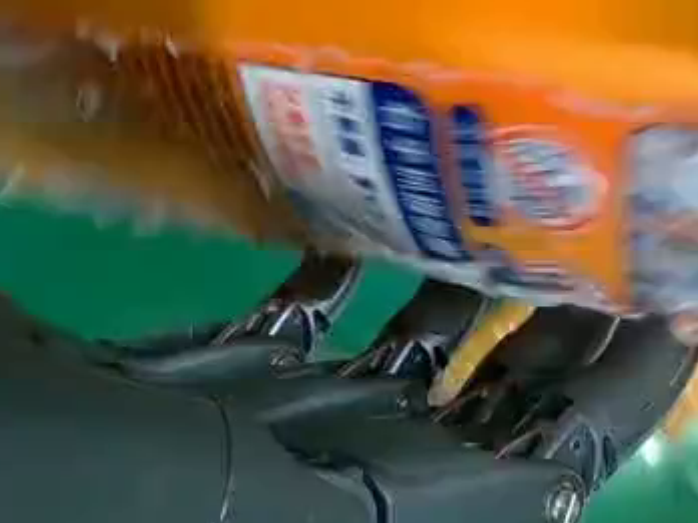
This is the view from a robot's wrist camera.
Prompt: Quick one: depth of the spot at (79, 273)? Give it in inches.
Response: That's 12.4 inches.

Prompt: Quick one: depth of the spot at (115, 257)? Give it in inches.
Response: That's 12.5 inches.

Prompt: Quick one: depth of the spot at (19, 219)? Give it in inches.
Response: That's 11.6 inches.

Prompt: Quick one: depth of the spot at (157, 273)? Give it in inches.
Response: That's 12.9 inches.

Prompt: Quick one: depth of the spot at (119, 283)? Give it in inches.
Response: That's 12.8 inches.

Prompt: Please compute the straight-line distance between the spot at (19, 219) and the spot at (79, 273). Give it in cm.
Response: Somewhere around 3.0 centimeters.

